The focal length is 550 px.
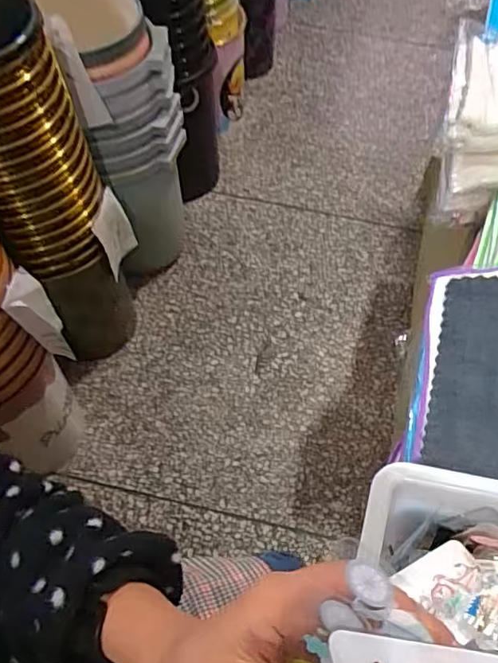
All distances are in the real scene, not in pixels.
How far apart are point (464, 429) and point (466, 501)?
0.083m

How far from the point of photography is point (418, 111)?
66.50 inches

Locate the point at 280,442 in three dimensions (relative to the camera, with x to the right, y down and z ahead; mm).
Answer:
(66, 231, 1074)

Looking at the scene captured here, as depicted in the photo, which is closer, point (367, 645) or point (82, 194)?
point (367, 645)

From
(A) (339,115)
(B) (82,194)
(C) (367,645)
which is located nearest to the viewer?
(C) (367,645)

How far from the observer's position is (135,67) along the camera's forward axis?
1081 millimetres

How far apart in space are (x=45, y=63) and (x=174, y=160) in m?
0.327

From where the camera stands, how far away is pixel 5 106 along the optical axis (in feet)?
2.814

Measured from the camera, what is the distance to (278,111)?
1.715m

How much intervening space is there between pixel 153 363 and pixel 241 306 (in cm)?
23.7

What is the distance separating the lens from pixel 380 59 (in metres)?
1.849

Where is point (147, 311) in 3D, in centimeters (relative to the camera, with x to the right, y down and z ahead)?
(-21.4, -2.2, 129.7)

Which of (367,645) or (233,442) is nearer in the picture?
(367,645)

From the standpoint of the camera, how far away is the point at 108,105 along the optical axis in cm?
105.0

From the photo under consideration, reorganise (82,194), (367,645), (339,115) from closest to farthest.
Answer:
(367,645)
(82,194)
(339,115)

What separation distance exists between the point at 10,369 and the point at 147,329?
1.387 ft

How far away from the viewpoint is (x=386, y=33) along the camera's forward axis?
1939 mm

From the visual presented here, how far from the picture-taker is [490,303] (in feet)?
1.887

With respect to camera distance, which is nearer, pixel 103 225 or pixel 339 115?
pixel 103 225

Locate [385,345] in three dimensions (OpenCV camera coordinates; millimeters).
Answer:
(307, 41, 1208)

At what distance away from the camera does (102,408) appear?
1155 mm

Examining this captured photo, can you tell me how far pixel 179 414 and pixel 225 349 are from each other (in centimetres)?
18.3

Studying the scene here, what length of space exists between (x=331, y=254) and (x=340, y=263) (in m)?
0.035
